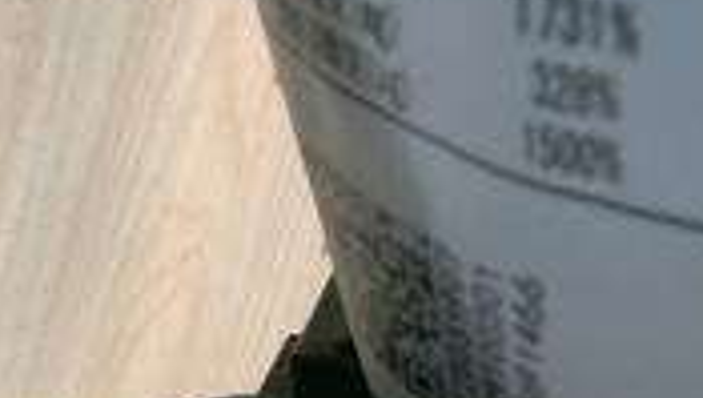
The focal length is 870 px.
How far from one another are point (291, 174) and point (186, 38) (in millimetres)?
75

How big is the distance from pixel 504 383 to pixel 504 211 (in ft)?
0.052

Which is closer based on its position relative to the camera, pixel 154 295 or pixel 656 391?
pixel 656 391

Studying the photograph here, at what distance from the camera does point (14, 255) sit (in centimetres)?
22.1

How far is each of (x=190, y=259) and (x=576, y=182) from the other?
235mm

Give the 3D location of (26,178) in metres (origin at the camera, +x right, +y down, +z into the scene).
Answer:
(-0.072, -0.004, 0.214)

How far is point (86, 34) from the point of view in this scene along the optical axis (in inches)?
8.21

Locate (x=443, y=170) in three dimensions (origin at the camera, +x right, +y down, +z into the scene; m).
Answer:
(0.006, -0.002, 0.054)

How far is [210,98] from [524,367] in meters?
0.201

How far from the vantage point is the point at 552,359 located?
0.058 m

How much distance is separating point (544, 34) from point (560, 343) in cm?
2.2

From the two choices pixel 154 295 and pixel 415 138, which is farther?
pixel 154 295

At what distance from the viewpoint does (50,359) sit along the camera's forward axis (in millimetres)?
247

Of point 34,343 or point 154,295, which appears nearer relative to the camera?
point 34,343

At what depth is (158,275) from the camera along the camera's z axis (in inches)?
10.47

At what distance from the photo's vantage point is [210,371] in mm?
314

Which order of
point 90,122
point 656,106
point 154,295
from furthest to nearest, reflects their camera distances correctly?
1. point 154,295
2. point 90,122
3. point 656,106

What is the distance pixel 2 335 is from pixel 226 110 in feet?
0.268

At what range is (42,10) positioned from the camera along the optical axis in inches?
7.79

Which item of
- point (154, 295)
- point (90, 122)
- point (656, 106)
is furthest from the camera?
point (154, 295)

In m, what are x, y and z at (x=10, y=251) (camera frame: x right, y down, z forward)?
(-0.078, 0.012, 0.219)

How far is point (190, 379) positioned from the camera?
1.001 ft

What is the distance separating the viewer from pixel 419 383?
0.227 feet
